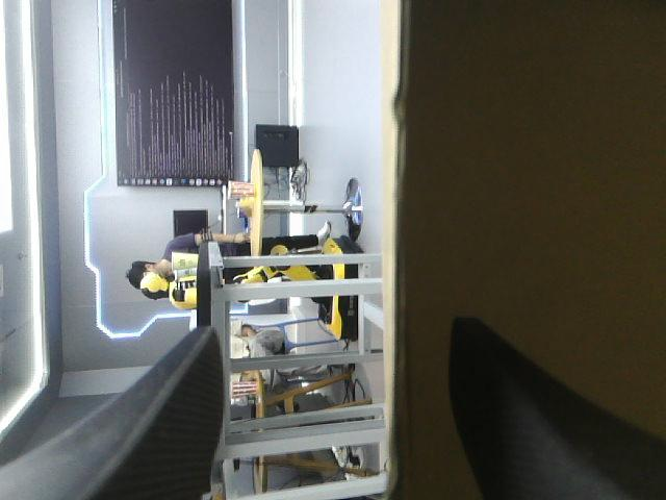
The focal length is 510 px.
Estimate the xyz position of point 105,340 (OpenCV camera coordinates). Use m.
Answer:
(-2.085, 1.084, 4.846)

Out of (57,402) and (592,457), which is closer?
(592,457)

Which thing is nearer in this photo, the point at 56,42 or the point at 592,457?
the point at 592,457

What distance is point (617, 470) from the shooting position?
0.203ft

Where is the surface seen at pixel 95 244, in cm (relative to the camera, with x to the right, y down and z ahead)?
(-213.8, 18.4, 474.2)

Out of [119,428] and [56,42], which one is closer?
[119,428]

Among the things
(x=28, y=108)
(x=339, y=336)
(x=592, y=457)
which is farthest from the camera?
(x=28, y=108)

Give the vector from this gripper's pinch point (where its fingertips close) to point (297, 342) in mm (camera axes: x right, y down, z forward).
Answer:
(-241, 857, 3751)

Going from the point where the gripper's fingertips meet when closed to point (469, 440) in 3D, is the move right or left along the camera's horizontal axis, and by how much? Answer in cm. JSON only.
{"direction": "right", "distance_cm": 2.7}

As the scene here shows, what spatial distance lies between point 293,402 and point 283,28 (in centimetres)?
325.0

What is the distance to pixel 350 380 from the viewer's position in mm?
3585

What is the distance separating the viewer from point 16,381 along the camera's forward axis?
4.06 m

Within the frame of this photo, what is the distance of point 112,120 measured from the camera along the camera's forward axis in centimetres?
464.2

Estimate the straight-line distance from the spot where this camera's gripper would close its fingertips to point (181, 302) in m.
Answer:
2.87

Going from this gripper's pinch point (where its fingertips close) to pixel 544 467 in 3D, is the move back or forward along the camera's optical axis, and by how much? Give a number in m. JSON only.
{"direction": "back", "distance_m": 0.048}

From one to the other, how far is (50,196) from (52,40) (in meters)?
1.36

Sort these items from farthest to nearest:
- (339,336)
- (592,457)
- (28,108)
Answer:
1. (28,108)
2. (339,336)
3. (592,457)

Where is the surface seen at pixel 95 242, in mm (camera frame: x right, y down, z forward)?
(-2137, 165, 4741)

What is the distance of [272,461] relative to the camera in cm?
333.0

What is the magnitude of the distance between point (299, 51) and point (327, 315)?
2.54 m

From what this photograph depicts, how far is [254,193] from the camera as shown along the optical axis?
3.08 m

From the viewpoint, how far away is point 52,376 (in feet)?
15.19

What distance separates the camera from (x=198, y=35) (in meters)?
4.65

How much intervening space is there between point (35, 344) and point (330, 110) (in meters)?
3.10

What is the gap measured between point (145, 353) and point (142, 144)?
6.453 ft

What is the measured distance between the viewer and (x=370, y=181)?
9.831 ft

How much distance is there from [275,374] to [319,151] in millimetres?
1751
